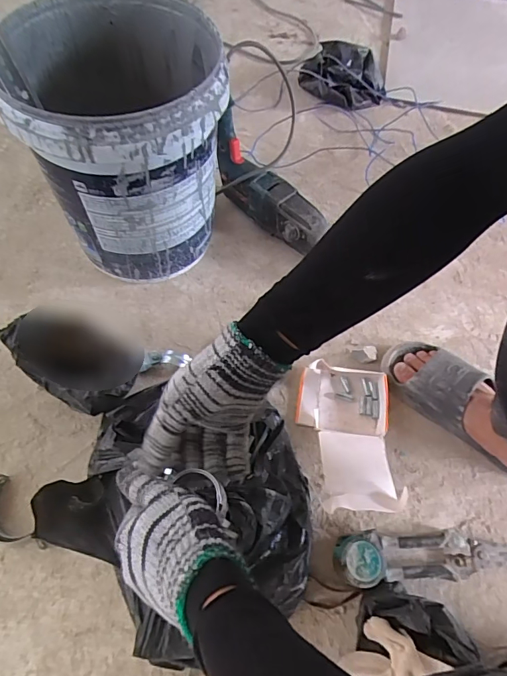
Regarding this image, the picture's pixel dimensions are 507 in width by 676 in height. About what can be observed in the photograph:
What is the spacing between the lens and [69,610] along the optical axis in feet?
1.834

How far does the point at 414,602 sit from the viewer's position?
21.44 inches

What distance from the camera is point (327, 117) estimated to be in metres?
1.028

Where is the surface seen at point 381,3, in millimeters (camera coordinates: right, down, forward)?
(410, -1075, 1385)

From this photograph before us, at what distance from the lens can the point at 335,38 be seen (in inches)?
46.18

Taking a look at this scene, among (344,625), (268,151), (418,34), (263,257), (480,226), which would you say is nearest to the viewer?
(480,226)

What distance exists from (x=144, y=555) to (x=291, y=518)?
0.959 ft

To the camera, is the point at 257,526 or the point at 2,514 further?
the point at 2,514

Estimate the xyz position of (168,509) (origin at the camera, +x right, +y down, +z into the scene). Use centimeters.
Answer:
(-6.5, 13.2, 32.7)

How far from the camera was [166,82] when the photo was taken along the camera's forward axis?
2.384 feet

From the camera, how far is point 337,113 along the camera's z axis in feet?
3.388

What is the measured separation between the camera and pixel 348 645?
55.6 centimetres

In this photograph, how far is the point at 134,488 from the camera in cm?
36.6

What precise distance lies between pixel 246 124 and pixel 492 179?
818 mm

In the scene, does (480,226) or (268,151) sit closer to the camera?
(480,226)

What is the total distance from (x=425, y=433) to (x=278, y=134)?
70.4 centimetres

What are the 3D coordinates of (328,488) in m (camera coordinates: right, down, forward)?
(0.100, 0.203, 0.581)

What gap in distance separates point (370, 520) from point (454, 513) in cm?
12.8

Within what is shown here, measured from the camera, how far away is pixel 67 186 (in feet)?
1.965

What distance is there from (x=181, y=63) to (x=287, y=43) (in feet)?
2.355

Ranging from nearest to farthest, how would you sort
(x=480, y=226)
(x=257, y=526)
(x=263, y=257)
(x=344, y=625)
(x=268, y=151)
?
(x=480, y=226) < (x=257, y=526) < (x=344, y=625) < (x=263, y=257) < (x=268, y=151)

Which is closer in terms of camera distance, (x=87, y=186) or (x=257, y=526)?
(x=257, y=526)

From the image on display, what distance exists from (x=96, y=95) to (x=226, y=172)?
262 millimetres
